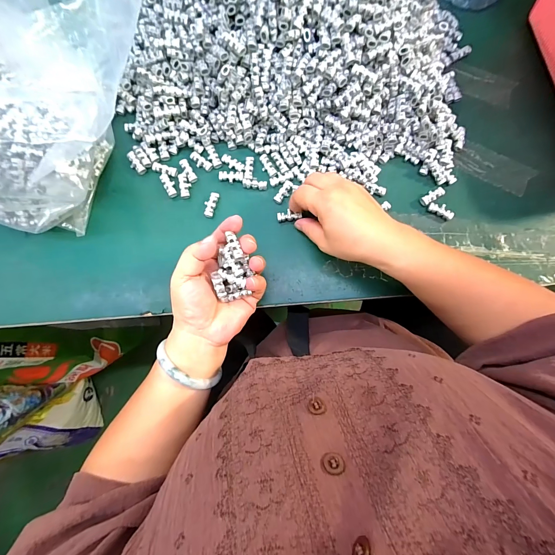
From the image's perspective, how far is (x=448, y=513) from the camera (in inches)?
5.81

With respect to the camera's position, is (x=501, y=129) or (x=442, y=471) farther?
(x=501, y=129)

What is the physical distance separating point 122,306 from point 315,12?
1.266 ft

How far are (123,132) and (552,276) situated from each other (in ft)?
1.81

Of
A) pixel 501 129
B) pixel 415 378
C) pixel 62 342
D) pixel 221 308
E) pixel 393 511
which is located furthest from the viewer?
pixel 62 342

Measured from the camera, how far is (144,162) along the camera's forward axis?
0.35 m

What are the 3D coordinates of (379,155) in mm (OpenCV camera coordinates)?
(128, -152, 355)

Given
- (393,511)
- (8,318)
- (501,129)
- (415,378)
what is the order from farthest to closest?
(501,129) > (8,318) > (415,378) > (393,511)

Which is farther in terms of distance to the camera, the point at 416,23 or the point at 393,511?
the point at 416,23

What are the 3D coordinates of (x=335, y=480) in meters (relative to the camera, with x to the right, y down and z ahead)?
(0.035, 0.121, 0.170)

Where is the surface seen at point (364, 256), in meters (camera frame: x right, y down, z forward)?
(0.084, -0.021, 0.277)

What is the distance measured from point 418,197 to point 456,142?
3.40 inches

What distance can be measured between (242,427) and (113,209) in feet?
0.98

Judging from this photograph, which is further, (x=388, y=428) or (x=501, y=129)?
(x=501, y=129)

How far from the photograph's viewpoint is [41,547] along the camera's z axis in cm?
21.0

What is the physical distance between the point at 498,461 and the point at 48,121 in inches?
18.35

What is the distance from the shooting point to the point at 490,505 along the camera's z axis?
0.15 metres

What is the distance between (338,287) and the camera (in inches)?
13.27

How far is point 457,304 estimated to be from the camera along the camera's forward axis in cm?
27.2

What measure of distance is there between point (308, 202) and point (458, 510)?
0.25m

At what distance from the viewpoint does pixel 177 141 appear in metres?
0.35

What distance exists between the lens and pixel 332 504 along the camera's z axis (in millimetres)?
160

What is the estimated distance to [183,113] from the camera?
342 millimetres
